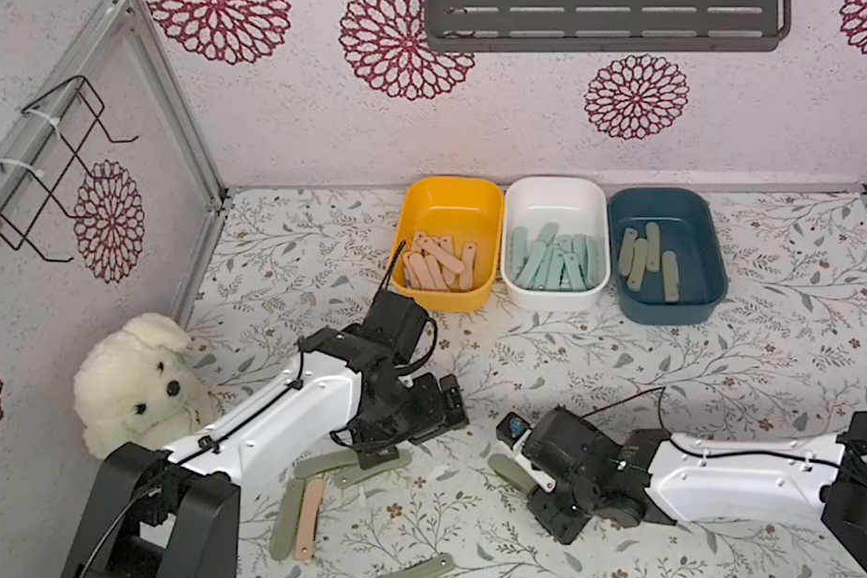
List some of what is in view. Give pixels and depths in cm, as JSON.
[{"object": "white plastic storage box", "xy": [577, 206], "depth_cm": 117.0}]
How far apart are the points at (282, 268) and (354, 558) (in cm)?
48.2
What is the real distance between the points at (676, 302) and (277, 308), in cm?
61.5
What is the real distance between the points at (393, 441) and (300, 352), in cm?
20.3
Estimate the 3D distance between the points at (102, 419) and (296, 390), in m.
0.341
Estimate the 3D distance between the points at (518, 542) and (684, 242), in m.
0.556
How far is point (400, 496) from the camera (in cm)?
89.8
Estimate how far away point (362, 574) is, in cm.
83.5
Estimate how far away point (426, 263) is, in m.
1.092
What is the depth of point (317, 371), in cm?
60.3
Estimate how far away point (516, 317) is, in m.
1.068
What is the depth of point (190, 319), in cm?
107.1
